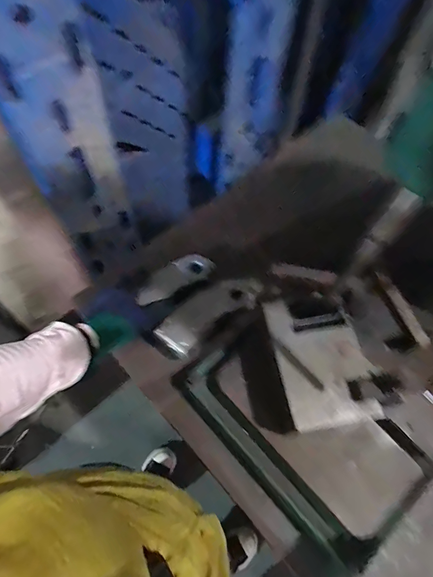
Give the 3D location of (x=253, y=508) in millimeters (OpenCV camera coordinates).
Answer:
(60, 358, 560)

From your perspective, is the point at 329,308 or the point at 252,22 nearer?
the point at 329,308

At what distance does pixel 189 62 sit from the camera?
0.83 metres

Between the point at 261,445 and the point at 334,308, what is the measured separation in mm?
246

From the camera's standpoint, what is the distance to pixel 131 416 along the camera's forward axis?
1.29 m

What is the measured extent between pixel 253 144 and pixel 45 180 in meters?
0.52

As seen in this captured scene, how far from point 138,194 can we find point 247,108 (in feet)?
1.25

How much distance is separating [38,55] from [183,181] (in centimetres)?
61.1

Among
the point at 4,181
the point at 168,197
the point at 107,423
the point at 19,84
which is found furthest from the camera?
the point at 107,423

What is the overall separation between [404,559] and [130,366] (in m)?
0.50

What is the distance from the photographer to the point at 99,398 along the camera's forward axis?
129.3 centimetres

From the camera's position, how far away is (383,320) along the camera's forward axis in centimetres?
58.1

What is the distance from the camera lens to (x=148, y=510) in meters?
0.34

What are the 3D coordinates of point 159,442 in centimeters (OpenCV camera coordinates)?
(-20.9, 56.7, 127.4)

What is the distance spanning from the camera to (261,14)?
27.47 inches

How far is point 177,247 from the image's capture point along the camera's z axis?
74.5 centimetres

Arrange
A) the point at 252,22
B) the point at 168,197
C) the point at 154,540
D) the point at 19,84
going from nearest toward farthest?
the point at 154,540, the point at 19,84, the point at 252,22, the point at 168,197

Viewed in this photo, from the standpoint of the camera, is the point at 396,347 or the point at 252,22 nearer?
the point at 396,347

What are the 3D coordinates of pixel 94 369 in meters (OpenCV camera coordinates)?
(-0.447, 0.297, 1.282)

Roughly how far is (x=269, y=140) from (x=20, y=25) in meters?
0.62

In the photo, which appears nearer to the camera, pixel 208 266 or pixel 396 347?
pixel 396 347

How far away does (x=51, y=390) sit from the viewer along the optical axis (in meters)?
0.47

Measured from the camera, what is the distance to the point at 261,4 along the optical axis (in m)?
0.68
